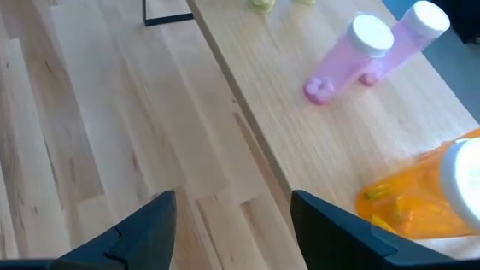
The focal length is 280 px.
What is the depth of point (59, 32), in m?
0.36
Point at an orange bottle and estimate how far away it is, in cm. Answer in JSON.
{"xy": [420, 203], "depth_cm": 15.2}
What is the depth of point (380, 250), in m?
0.06
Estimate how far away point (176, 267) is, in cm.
28.2
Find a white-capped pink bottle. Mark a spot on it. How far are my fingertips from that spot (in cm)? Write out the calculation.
Where the fingertips would meet: at (239, 202), depth ≈ 10.9 cm
White-capped pink bottle: at (365, 43), depth ≈ 15.4 cm
Forward = object depth − fingertip depth = 15.4 − 10.9 = 4.5 cm
Right of the fingertips ≈ 7.5 cm
Down from the fingertips ≈ -8.1 cm
Distance = √(forward² + right² + down²) = √(4.5² + 7.5² + (-8.1)²) = 11.9 cm
